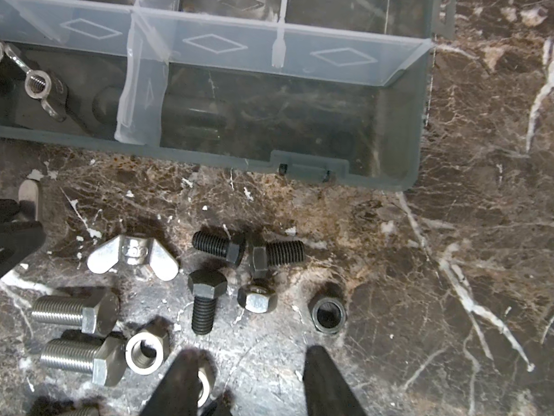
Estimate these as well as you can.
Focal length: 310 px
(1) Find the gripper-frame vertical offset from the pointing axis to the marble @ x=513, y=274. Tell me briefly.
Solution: You'd move 0.043 metres down.
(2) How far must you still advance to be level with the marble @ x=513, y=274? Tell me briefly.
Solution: Estimated 0.090 metres.
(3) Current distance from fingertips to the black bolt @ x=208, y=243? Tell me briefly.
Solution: The gap is 0.103 metres.
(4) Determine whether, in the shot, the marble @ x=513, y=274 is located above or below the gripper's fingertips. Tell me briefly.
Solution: In the shot, the marble @ x=513, y=274 is above the gripper's fingertips.
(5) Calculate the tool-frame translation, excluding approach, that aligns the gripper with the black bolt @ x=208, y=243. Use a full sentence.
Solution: The gripper should go 0.028 metres to the left and 0.026 metres down.
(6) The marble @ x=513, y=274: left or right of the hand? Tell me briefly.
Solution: Right, that's it.
